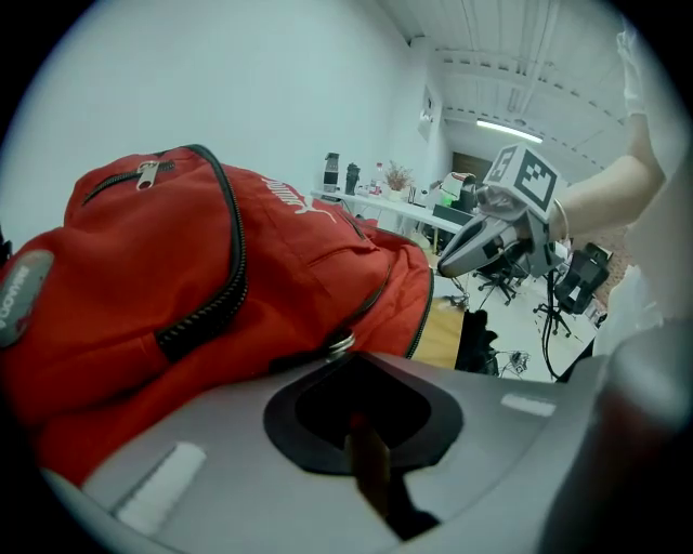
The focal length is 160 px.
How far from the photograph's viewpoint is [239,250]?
0.224 ft

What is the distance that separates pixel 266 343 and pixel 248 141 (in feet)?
3.236

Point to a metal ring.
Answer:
[338,344]

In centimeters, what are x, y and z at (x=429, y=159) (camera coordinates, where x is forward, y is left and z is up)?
(190.1, -114.7, 165.7)

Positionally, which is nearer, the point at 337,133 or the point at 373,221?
the point at 373,221

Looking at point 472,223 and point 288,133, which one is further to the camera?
point 288,133

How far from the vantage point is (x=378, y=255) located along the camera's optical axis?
18.1cm

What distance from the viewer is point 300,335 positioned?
7.8 centimetres

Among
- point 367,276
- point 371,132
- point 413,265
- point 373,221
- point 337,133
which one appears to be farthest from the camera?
point 371,132

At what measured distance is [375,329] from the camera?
13.5 centimetres

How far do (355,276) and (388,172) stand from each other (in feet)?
3.868

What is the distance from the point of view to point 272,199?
127mm

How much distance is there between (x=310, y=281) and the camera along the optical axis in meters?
0.097

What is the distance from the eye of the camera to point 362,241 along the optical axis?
6.45 inches

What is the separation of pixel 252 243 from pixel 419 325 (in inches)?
5.80

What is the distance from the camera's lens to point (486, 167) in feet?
8.950

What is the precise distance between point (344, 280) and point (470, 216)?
3.089ft

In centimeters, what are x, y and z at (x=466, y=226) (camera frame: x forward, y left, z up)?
(21.8, -18.3, 7.7)
